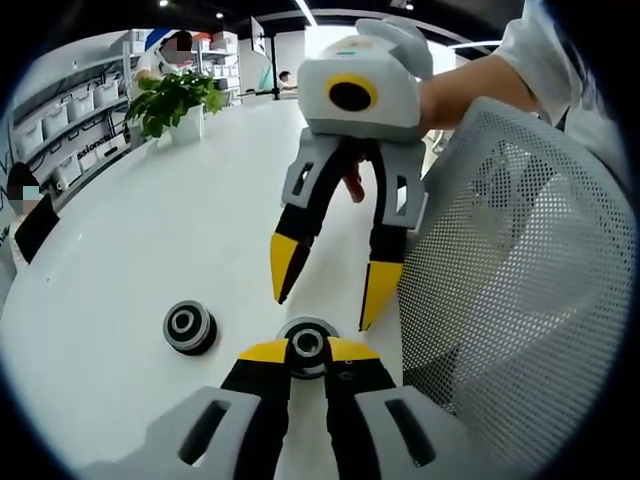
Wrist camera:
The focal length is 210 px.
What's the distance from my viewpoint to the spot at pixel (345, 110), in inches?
4 inches.
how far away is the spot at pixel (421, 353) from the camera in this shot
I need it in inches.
5 inches.
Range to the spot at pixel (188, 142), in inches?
23 inches.
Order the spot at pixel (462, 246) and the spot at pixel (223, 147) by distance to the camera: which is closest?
The spot at pixel (462, 246).
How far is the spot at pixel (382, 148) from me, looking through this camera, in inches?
5 inches.
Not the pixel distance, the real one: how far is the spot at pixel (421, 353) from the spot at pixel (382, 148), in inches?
6 inches.
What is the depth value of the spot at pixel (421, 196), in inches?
5 inches.
